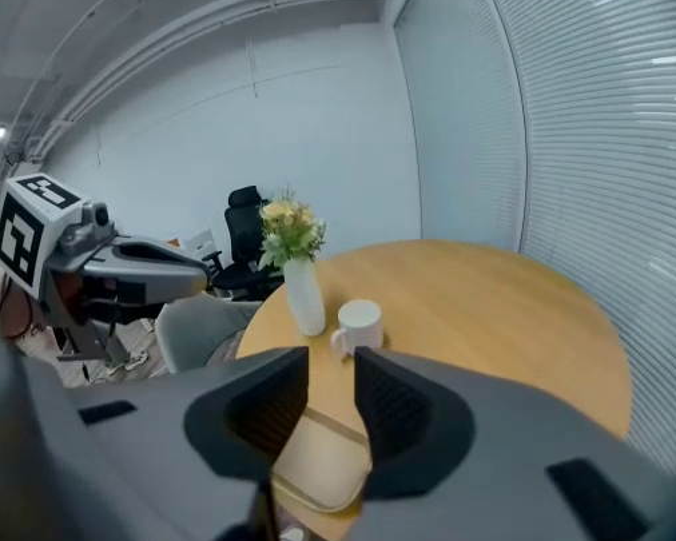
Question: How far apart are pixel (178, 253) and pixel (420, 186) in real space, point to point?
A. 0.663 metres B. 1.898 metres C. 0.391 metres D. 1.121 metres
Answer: B

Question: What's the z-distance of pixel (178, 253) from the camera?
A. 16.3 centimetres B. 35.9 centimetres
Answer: A

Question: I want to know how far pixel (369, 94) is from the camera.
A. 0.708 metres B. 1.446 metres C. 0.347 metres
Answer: B

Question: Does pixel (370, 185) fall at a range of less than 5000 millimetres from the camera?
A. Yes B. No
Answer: A

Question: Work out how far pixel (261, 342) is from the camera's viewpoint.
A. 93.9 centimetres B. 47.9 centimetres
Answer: B

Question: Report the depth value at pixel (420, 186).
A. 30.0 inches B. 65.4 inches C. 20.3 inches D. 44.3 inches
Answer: B

